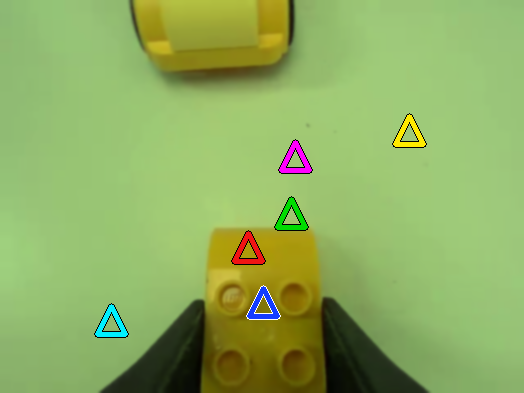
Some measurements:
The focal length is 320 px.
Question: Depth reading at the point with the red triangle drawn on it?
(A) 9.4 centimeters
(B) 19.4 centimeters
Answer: A

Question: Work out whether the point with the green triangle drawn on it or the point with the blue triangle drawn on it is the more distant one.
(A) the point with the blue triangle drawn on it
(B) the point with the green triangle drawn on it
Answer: B

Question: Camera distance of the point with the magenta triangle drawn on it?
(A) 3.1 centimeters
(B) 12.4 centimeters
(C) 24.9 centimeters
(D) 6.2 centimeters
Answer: B

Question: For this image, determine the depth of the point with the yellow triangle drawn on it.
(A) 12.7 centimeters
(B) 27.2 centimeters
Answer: A

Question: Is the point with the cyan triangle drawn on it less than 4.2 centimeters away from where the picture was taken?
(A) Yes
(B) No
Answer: B

